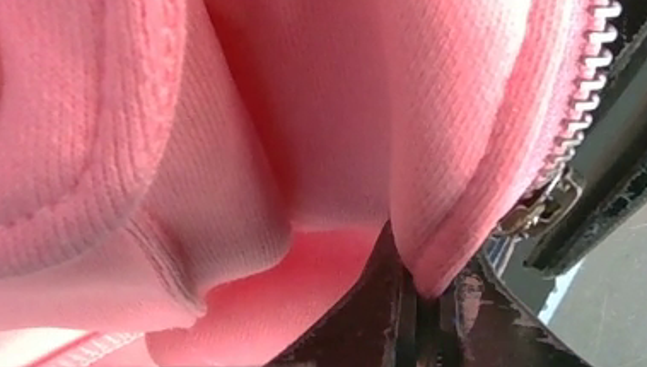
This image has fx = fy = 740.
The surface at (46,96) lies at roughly 4.3 inches from the camera.
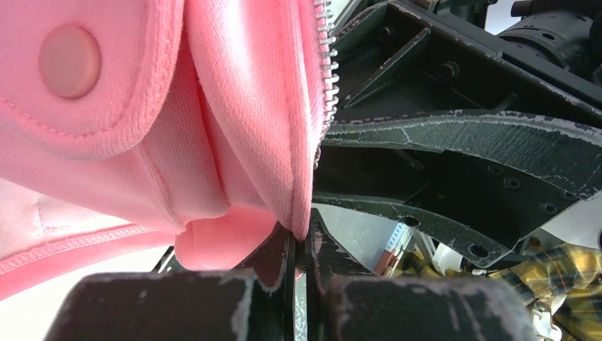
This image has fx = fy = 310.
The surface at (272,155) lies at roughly 3.9 inches from the camera.
